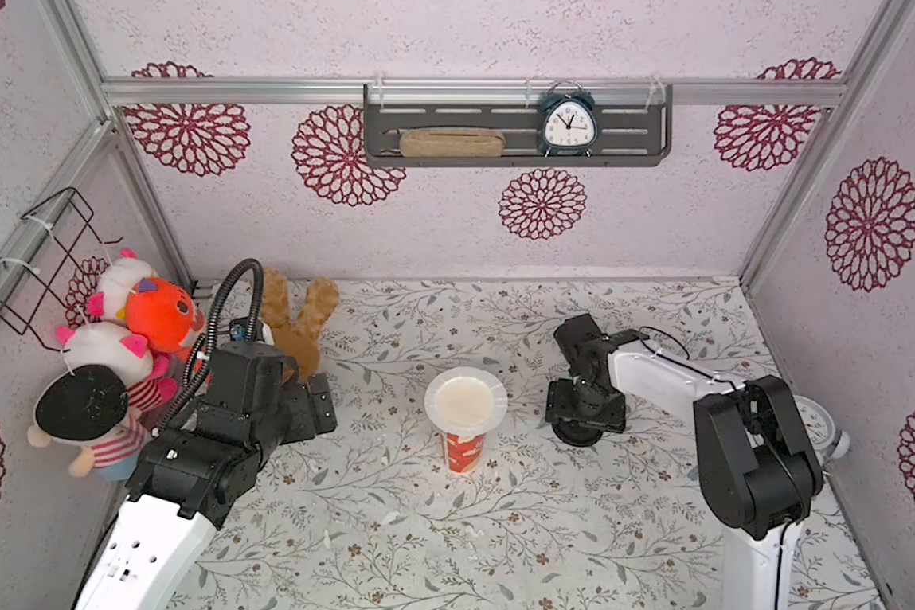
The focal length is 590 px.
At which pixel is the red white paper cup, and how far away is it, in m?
(463, 455), 0.899 m
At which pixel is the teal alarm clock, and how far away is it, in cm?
(568, 123), 91.4 cm
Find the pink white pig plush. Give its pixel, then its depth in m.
(142, 372), 0.889 m
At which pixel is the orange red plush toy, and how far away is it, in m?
(170, 318), 0.947 m
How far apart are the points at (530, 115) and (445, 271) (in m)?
0.395
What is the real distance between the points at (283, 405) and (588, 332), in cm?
43.8
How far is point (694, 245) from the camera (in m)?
1.229
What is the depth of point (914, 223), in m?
0.853
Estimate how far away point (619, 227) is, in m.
1.189
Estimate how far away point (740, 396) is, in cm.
58.8
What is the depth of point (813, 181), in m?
1.065
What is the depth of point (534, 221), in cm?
118.7
